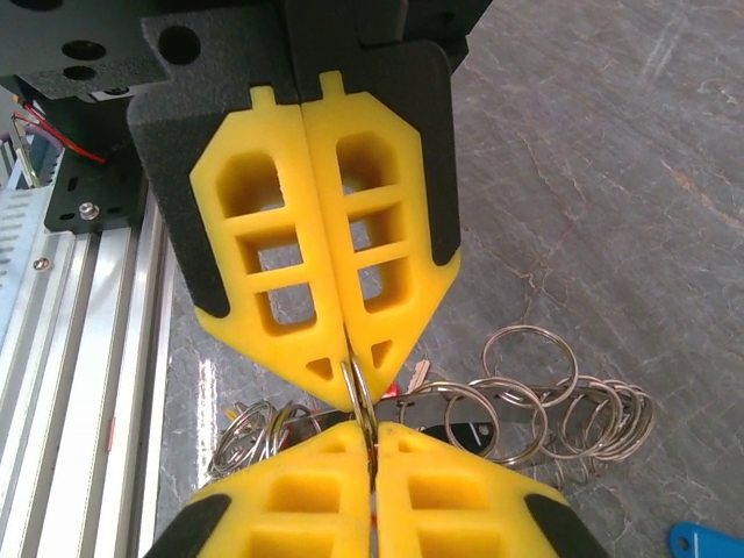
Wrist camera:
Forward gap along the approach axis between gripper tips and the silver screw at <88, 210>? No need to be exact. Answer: 25 cm
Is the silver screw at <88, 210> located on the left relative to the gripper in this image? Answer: Yes
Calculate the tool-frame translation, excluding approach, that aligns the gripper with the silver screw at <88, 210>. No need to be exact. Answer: 21 cm left, 3 cm down
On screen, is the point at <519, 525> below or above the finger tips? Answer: Below
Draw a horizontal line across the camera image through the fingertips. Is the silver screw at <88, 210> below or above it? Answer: Above
